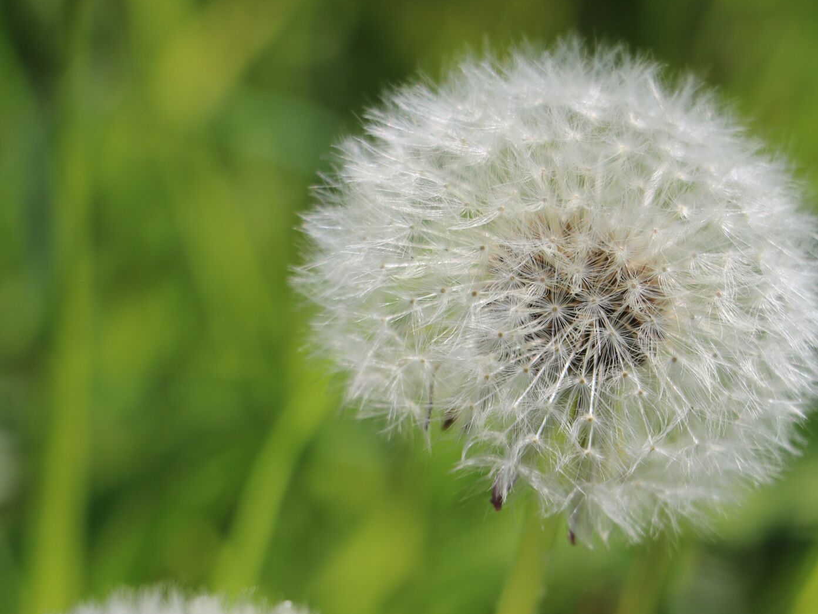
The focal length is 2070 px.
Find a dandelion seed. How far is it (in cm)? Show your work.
Pixel: (578, 284)
Opposite edges: (337, 170), (814, 402)
Apparent size = sqrt((814 - 337)**2 + (402 - 170)**2) = 530 px
Real size ~ 4.3 cm
Distance = focal length * real size / apparent size = 2070 * 4.3 / 530 = 16.8 cm
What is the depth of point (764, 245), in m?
0.171
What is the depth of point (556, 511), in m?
0.154
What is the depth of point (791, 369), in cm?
16.7
